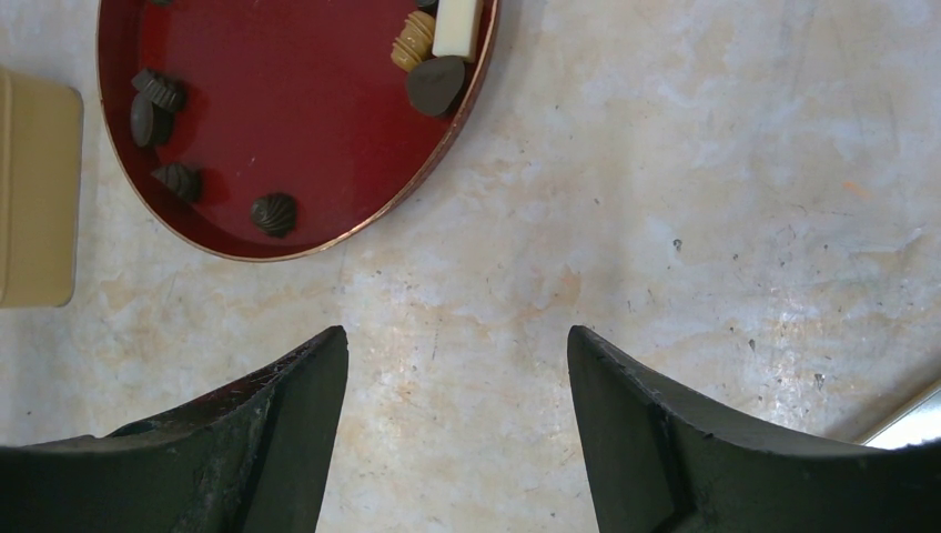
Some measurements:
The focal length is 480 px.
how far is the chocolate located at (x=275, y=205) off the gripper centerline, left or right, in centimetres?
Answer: left 11.7
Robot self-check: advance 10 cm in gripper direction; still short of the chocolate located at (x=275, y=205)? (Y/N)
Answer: Y
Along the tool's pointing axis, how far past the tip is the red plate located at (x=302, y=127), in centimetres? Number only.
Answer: 18.7
